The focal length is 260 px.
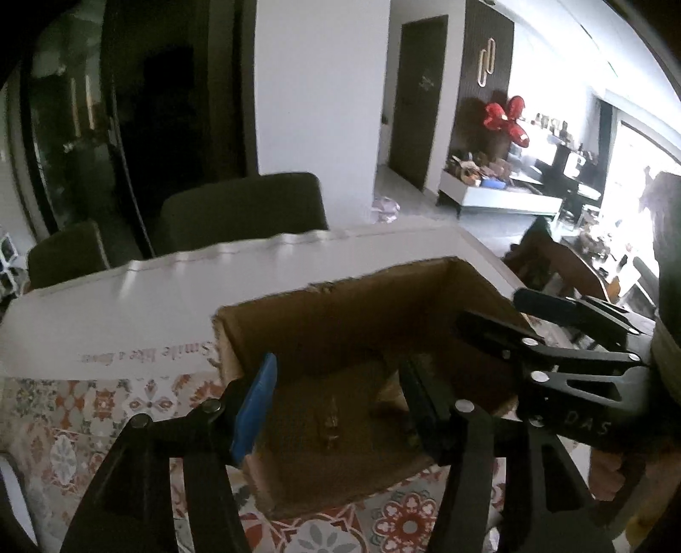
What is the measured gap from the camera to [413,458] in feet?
0.74

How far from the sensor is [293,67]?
0.81 m

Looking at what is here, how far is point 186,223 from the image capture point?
0.48 metres

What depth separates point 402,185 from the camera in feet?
9.21

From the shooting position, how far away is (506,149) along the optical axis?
6.411 feet

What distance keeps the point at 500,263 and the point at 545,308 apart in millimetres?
429

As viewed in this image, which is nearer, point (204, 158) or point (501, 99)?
point (204, 158)

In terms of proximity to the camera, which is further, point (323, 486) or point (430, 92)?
point (430, 92)

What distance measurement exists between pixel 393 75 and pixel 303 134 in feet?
8.61

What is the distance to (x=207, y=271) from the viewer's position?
0.44 m

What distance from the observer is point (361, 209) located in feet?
4.72

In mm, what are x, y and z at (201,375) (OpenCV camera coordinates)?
(-176, 112, 294)

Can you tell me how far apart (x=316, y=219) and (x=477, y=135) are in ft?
7.92

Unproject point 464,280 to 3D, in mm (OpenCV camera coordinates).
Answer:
(129, -9, 244)

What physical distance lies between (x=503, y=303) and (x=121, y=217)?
5.508ft

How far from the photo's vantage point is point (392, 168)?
318.7cm

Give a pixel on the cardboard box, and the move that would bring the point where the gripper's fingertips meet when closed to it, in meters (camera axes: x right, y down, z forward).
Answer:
(341, 306), offset (0.003, -0.020, 0.091)

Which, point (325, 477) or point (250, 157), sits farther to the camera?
point (250, 157)
